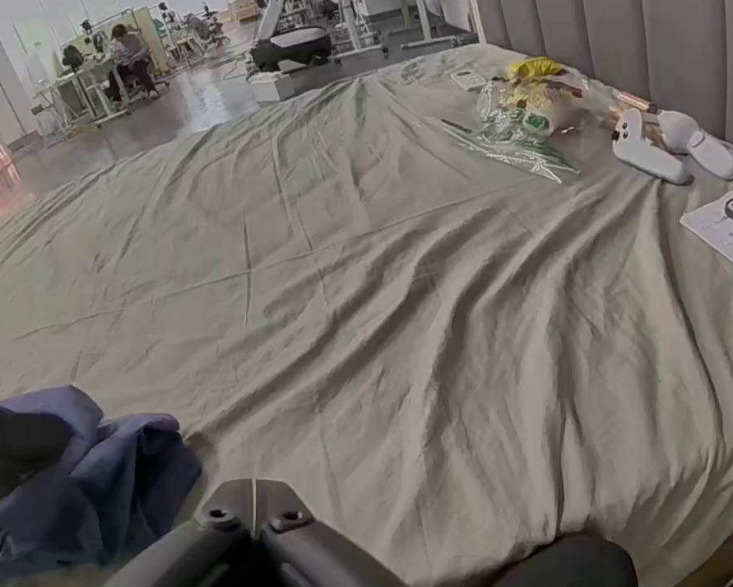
<question>How far away from the viewer does the blue shirt @ <77, 486> sit in mm? Number only.</question>
<answer>246</answer>
<question>Which object, the spot at <164, 470> or the spot at <187, 421>, has more distance to the camera?</question>
<answer>spot at <187, 421></answer>
<question>Tell me the distance from the viewpoint to the spot at <285, 430>. (in mm) Number only.</question>
<answer>335</answer>
<question>Compare the depth of the spot at <170, 422> and the spot at <612, 79>. Which is farther?</question>
<answer>spot at <612, 79></answer>
<question>Could you estimate how far the spot at <573, 13> is from the camera in mm? Number only.</question>
<answer>711</answer>
<question>Does the spot at <561, 90> lie beyond 300 mm of the camera? Yes or no?</question>
<answer>Yes.</answer>
